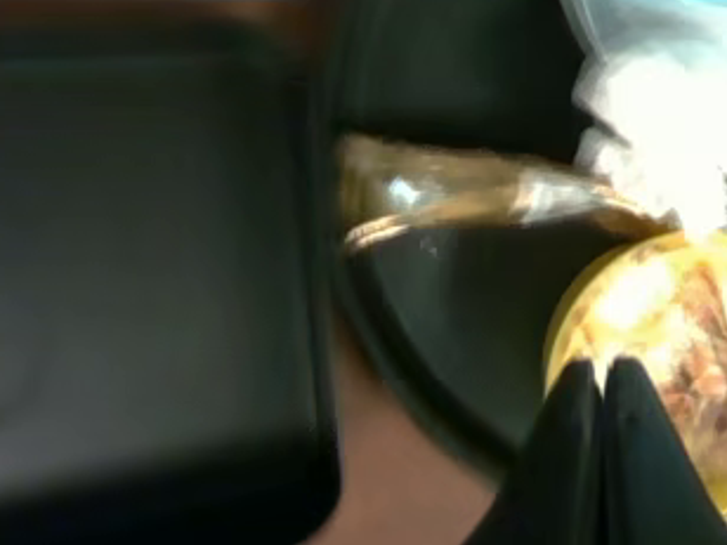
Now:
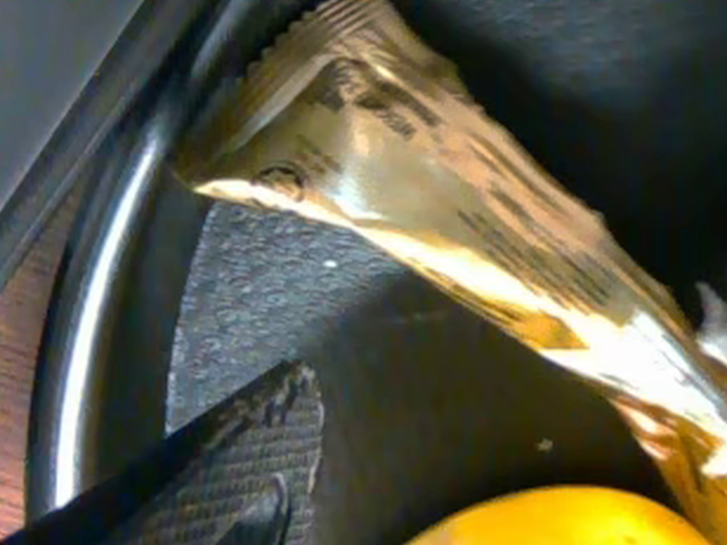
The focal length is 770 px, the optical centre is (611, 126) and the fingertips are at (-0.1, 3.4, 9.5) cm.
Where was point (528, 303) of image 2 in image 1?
[491, 203]
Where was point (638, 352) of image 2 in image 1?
[540, 181]
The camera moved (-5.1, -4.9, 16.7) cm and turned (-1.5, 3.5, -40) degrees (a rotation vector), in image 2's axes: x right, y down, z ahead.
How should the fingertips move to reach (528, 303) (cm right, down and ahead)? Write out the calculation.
Match in image 1: (491, 203)
Lens distortion: small
With the camera's turn undone = (491, 203) rotated by (1.5, -3.5, 40) degrees = (431, 73)
Shift in y = 73 − 303 = -230 px
Pixels from centre = 73 − 126 = -53 px
Depth = (focal length × move down − pixels from centre × move ahead) ÷ shift = (770 × (-4.9) − (-53) × 16.7) ÷ (-230) = (-3773 − (-885.1)) ÷ (-230) = -2887.9 ÷ (-230) = 12.6 cm
Right of the camera = (x − centre x) × depth ÷ focal length = (528 − 611) × 12.6 ÷ 770 = -1.4 cm
Down from the camera = (y − centre y) × depth ÷ focal length = (303 − 126) × 12.6 ÷ 770 = 2.9 cm
From the fingertips = (right, down, depth) − fingertips = (-1.4, 2.9, 12.6) − (-0.1, 3.4, 9.5) = (-1.3, -0.5, 3.1) cm
Would closing now pinch that exact spot? no
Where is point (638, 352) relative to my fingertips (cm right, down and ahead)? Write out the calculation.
Match in image 1: (540, 181)
Lens distortion: small
With the camera's turn undone = (540, 181) rotated by (1.5, -3.5, 40) degrees = (484, 88)
Shift in y = 88 − 352 = -264 px
Pixels from centre = 88 − 126 = -38 px
Depth = (focal length × move down − pixels from centre × move ahead) ÷ shift = (770 × (-4.9) − (-38) × 16.7) ÷ (-264) = (-3773 − (-634.6)) ÷ (-264) = -3138.4 ÷ (-264) = 11.9 cm
Right of the camera = (x − centre x) × depth ÷ focal length = (638 − 611) × 11.9 ÷ 770 = 0.4 cm
Down from the camera = (y − centre y) × depth ÷ focal length = (352 − 126) × 11.9 ÷ 770 = 3.5 cm
From the fingertips = (right, down, depth) − fingertips = (0.4, 3.5, 11.9) − (-0.1, 3.4, 9.5) = (0.5, 0.1, 2.4) cm
Would closing now pinch that exact spot? no
